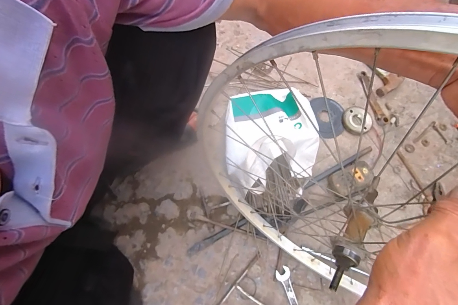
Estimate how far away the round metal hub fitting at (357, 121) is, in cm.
71.5
